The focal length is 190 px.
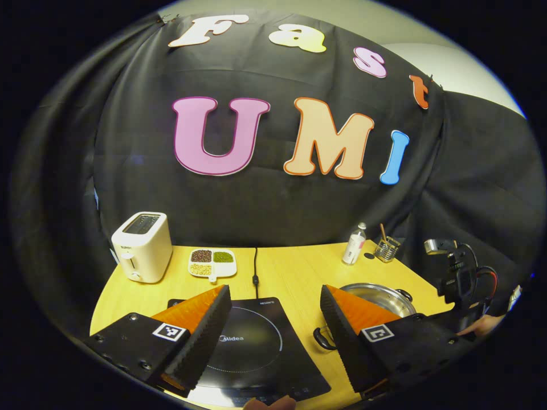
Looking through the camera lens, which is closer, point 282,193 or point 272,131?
point 272,131

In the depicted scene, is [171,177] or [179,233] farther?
[179,233]

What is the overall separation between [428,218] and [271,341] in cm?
107.5

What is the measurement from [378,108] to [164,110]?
0.795 m

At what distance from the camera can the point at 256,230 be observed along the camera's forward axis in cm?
69.2

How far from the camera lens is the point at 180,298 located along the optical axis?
377mm

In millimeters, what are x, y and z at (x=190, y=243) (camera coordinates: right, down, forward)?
(-337, 174, 664)

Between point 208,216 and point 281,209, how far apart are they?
10.65 inches

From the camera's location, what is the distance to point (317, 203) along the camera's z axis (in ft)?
2.263

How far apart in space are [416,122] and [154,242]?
1.212 m

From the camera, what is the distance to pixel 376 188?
28.15 inches

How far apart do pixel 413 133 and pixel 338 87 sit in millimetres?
474

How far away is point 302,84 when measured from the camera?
48.2 cm

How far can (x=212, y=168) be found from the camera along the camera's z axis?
562 millimetres

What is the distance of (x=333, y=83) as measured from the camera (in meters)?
0.491

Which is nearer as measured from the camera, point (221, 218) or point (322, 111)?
point (322, 111)

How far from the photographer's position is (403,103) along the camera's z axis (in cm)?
55.4

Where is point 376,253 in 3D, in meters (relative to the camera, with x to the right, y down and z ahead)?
(0.462, 0.244, 0.698)

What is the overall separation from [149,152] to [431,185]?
139.3cm

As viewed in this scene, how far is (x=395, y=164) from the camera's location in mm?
682

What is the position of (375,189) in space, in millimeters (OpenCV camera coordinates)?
(453, -78, 716)
